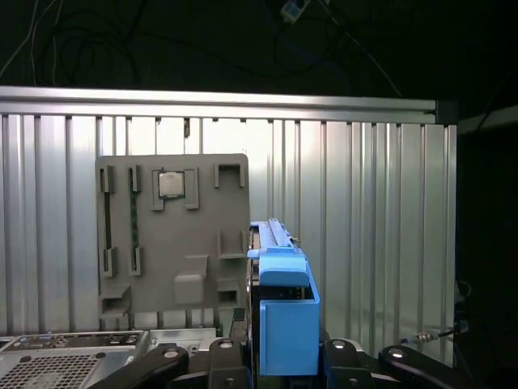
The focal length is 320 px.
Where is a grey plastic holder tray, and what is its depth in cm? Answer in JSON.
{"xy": [173, 212], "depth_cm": 44.5}
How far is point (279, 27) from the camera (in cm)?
130.0
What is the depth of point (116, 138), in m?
0.442
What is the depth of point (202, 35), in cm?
126.2
